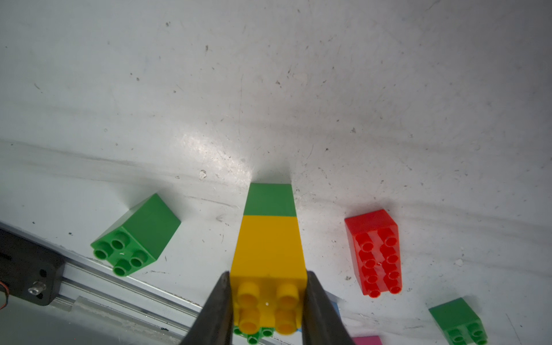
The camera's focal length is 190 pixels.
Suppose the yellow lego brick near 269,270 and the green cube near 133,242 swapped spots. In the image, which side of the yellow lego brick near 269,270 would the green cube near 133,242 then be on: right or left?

Right

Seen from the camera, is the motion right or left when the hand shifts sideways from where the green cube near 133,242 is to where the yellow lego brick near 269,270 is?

Right

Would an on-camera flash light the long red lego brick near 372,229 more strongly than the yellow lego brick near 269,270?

No

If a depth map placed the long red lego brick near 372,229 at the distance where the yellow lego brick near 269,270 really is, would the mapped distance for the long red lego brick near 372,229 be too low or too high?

Too low

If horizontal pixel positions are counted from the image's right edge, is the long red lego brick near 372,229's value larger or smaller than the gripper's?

Smaller

